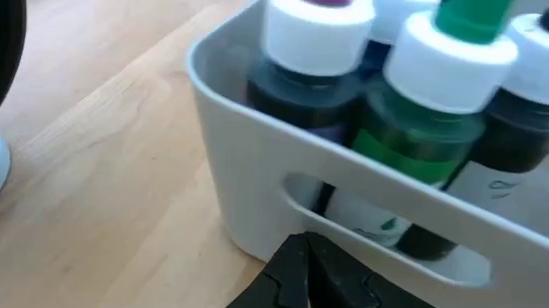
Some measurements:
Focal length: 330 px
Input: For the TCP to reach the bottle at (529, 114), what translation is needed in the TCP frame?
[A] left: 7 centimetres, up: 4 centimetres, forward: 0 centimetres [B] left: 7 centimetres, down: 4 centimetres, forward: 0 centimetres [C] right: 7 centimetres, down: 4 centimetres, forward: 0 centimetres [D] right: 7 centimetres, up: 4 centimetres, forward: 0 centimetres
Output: D
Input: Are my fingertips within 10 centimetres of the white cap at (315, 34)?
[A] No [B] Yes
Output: B
